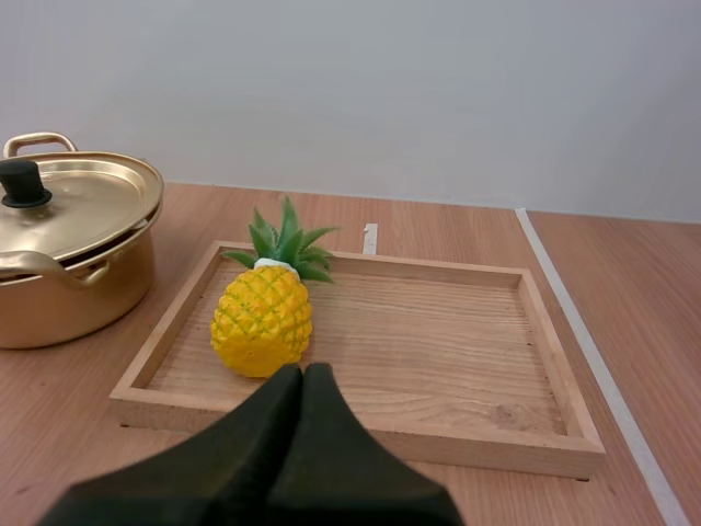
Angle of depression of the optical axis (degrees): 36
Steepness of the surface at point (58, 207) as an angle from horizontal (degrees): 6
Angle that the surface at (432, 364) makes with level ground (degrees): 1
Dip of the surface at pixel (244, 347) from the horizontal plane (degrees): 88
